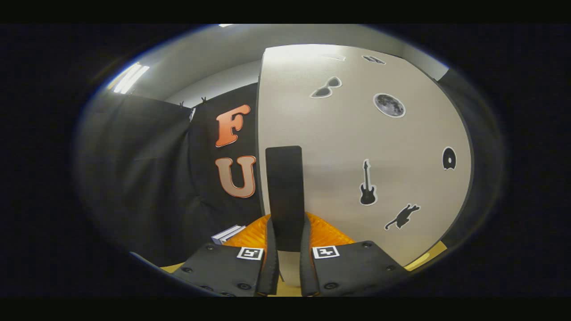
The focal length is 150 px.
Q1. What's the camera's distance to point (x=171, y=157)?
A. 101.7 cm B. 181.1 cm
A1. A.

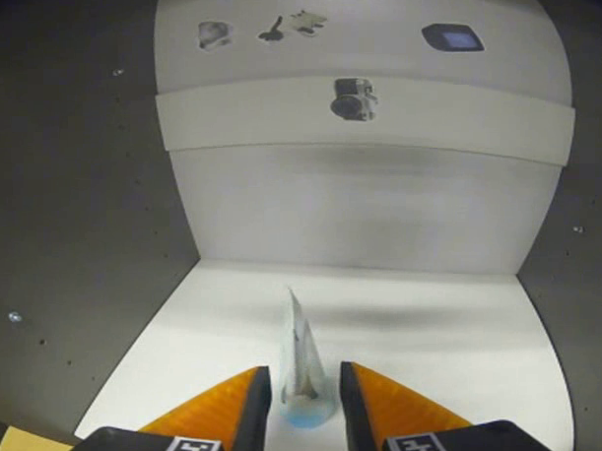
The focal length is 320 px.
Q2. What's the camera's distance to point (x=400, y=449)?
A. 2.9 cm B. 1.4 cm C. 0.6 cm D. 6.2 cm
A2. D.

